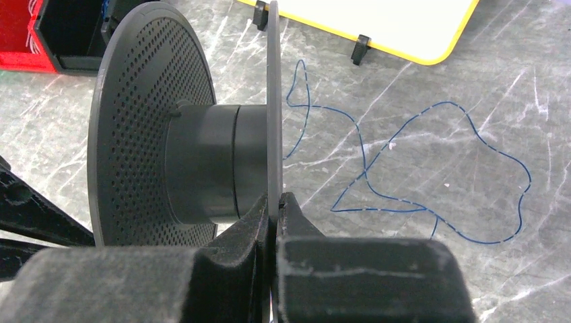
Operator: So how far away from us is the spot at column 55, row 157 in this picture in inches? Tell me briefly.
Robot: The estimated depth of the spot at column 55, row 157 from the camera is 17.6 inches.
Operator: So how far away from us is the spot at column 257, row 252 in this picture in inches? Tell me briefly.
Robot: The estimated depth of the spot at column 257, row 252 from the camera is 2.8 inches.
Operator: So how far away from us is the spot at column 296, row 152 in this picture in inches? Tell me briefly.
Robot: The estimated depth of the spot at column 296, row 152 from the camera is 14.9 inches.
Operator: So how far away from us is the spot at column 256, row 67 in this picture in inches? Tell me briefly.
Robot: The estimated depth of the spot at column 256, row 67 from the camera is 16.4 inches.
